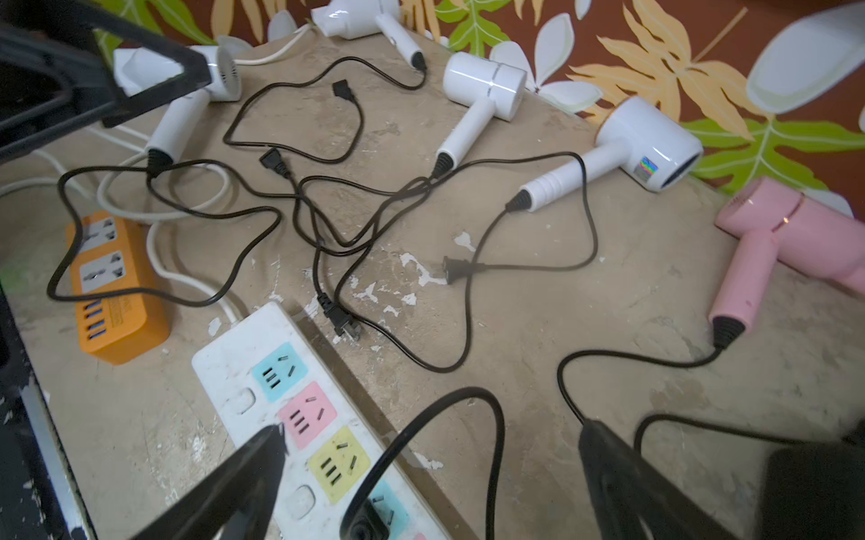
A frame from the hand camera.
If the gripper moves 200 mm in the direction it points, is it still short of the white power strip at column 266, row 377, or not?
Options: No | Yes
No
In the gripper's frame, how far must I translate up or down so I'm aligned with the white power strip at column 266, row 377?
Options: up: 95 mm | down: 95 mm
down: 95 mm
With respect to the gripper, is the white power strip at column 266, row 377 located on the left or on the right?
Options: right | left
left
